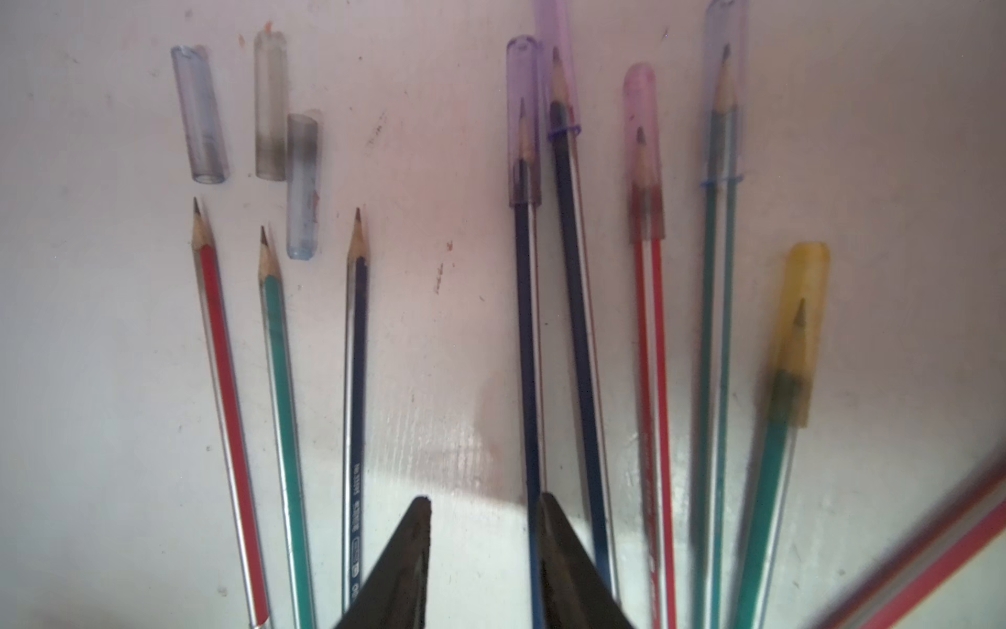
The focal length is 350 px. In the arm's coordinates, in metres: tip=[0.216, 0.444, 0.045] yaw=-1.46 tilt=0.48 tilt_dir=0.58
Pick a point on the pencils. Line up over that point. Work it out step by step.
Pencils: at (282, 354)
Where the gripper would land: (508, 462)
Offset right in the picture: about -0.092 m
Offset up in the picture: about 0.033 m
Picture right, in the arm's axes = (cos(yaw), sin(yaw)) = (cos(-1.46), sin(-1.46)) = (0.111, -0.994)
Picture up, in the arm's axes = (-sin(yaw), cos(yaw)) = (0.994, 0.111)
Move = offset right * picture right + offset up * picture up = -0.092 * (0.111, -0.994) + 0.033 * (0.994, 0.111) = (0.023, 0.095) m
New position = tip + move = (0.216, 0.444) + (0.023, 0.095) = (0.239, 0.539) m
Distance to move = sqrt(0.023^2 + 0.095^2) = 0.098 m
Lined up before moving (within 0.02 m)? 0.098 >= 0.02, so no
